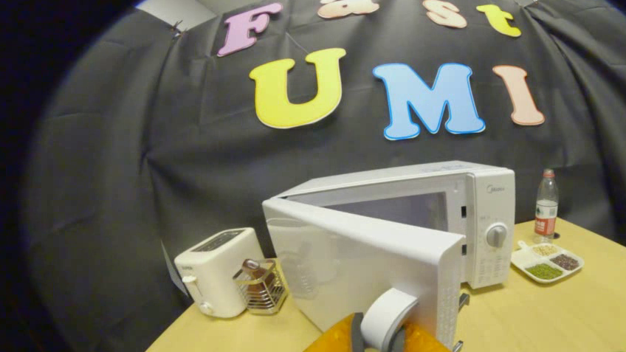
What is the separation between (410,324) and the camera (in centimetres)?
9.9

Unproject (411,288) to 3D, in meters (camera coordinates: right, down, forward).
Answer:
(0.051, 0.069, 0.106)

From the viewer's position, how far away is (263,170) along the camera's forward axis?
0.80 metres

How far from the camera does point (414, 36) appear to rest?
709 mm

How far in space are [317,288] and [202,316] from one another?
18.02 inches

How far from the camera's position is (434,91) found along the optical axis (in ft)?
2.29

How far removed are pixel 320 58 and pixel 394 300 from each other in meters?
0.87

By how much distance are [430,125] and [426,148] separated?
0.09 meters

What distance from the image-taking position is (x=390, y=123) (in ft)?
2.42

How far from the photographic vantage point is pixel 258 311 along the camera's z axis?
0.46 metres

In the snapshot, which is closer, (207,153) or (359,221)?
(359,221)

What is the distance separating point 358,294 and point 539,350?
12.80 inches

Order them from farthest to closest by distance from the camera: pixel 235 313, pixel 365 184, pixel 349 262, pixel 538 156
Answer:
pixel 538 156, pixel 235 313, pixel 365 184, pixel 349 262

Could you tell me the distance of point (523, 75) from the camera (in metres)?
0.60

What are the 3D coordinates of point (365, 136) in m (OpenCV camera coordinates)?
(0.166, -0.148, 0.751)

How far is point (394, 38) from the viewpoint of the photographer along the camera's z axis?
725 mm

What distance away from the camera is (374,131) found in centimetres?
74.6

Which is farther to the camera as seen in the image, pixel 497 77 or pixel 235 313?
pixel 497 77

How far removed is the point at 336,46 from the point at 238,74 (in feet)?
1.26

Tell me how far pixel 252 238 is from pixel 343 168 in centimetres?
37.7

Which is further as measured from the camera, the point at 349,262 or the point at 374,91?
the point at 374,91

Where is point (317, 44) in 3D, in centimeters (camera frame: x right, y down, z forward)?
(-2.3, -57.7, 78.6)

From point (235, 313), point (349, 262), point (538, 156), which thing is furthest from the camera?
point (538, 156)
